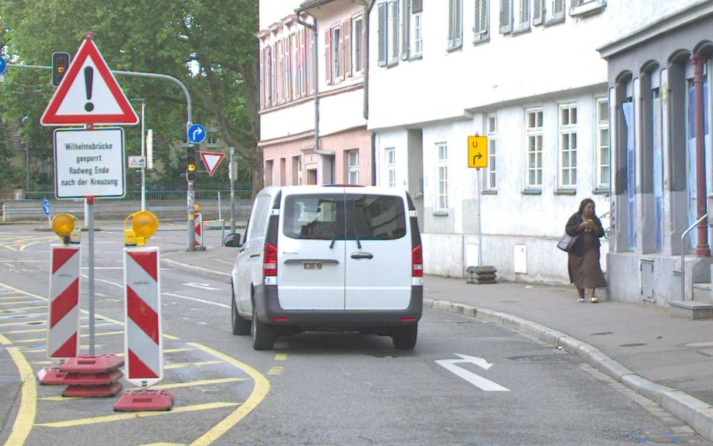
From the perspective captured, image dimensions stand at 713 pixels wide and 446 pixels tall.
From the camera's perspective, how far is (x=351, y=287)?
21692mm

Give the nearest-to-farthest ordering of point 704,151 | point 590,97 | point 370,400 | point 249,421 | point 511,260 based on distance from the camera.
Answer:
point 249,421 < point 370,400 < point 704,151 < point 590,97 < point 511,260

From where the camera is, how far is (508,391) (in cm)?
1791

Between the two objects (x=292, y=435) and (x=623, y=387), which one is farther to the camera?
(x=623, y=387)

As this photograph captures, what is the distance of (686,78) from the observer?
2695 centimetres

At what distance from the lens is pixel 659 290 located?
93.7ft

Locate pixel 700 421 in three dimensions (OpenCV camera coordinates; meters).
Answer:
(2.62, 1.50, 15.22)

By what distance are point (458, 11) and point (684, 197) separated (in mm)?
18155

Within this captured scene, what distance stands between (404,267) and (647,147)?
9813 millimetres

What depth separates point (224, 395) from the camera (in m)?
17.5

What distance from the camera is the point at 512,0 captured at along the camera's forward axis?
4049 cm

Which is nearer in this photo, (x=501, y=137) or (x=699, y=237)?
(x=699, y=237)

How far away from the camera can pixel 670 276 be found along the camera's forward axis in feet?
90.3

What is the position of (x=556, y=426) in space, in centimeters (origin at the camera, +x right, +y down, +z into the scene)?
(151, 152, 1515)

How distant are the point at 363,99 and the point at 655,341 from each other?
3128 cm

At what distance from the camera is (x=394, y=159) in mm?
50776

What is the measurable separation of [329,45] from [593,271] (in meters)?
27.7

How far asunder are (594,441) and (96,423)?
146 inches

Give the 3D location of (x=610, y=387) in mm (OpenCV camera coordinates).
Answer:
(2347, 1507, 18521)

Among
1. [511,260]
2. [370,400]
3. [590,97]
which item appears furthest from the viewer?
[511,260]

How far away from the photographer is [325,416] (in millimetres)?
15693

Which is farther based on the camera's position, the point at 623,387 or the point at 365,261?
the point at 365,261

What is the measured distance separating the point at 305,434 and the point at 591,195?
23001 millimetres
